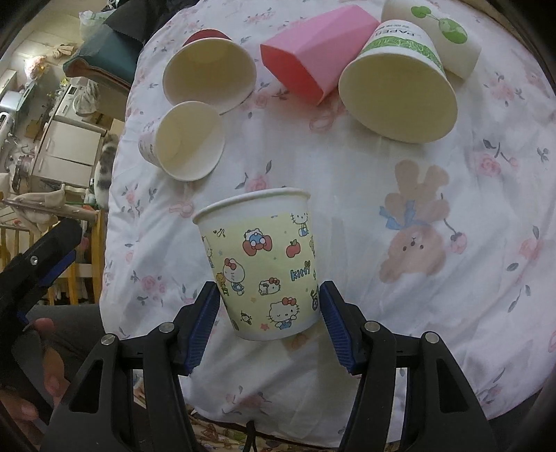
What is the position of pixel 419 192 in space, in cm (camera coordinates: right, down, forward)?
(9.4, -2.4, 10.8)

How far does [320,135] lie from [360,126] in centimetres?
3.2

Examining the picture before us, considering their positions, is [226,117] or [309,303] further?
[226,117]

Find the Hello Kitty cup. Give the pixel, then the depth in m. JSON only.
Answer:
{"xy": [264, 264], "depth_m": 0.094}

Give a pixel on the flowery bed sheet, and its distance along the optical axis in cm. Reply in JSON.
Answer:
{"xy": [400, 296], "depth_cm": 10.2}

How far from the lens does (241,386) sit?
13.2 cm

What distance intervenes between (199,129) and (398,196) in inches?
6.49

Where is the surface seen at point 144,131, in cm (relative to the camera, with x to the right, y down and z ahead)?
(-12.0, -9.6, 16.3)

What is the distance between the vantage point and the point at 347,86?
0.324ft

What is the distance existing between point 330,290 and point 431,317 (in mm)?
70

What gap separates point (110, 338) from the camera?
6.0cm

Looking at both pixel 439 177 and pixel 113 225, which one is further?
pixel 113 225

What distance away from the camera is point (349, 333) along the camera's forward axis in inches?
2.81

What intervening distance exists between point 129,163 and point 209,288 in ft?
0.87

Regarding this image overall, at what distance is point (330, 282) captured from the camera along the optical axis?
11.0 centimetres

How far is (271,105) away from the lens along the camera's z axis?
17.0cm

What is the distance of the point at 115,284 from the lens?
0.710 ft

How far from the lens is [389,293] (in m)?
0.10

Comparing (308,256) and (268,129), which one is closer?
(308,256)
